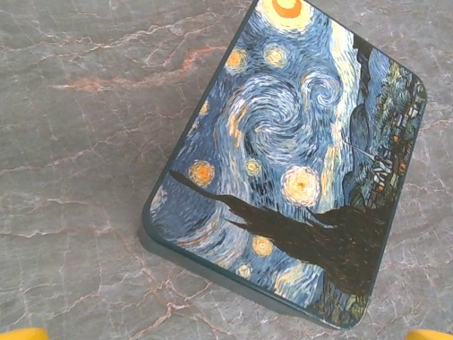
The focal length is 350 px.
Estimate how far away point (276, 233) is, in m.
0.180
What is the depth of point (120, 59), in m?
0.254
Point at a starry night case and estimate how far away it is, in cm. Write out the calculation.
Location: (288, 161)
Edge pixels: (195, 110), (396, 207)
Size in pixels = sqrt((396 - 195)^2 + (207 - 110)^2) = 223 px
Real size: about 12.7 cm
Depth = focal length * real size / size in pixels = 350 * 12.7 / 223 = 19.9 cm
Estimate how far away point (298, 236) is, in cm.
18.3
